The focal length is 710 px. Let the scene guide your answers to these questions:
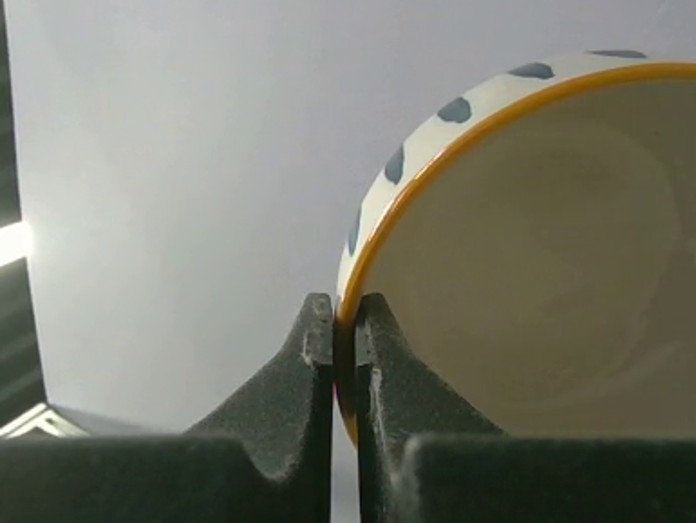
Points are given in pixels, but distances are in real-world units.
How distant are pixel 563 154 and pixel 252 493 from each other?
0.456 feet

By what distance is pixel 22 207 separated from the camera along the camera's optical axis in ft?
2.847

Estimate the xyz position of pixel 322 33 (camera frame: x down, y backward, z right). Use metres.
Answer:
(-0.175, -0.539, -0.019)

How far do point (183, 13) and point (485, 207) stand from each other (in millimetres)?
515

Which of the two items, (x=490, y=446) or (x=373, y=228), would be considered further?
(x=373, y=228)

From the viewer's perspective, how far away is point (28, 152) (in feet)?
2.677

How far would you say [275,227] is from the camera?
646mm

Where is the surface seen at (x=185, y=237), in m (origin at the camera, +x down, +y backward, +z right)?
(-0.024, -0.722, -0.165)

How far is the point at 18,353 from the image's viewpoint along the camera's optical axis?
2378mm

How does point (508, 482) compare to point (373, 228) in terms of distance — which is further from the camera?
point (373, 228)

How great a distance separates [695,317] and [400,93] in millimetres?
377

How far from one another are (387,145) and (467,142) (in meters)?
0.427

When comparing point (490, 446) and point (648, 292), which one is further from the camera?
point (648, 292)

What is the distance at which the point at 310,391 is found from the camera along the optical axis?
0.093 m

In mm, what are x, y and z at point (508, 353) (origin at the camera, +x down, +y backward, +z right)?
(24, -184, 41)

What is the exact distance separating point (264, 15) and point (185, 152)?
17.0 centimetres

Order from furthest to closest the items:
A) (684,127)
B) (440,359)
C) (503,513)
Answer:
1. (440,359)
2. (684,127)
3. (503,513)

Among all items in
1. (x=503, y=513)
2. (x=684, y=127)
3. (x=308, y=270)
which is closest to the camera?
(x=503, y=513)

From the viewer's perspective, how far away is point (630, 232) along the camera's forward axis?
174 millimetres

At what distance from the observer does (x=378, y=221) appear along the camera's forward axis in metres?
0.130

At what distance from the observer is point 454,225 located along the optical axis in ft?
0.549

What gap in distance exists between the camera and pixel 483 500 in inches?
1.30

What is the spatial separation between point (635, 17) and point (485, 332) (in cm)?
31.8
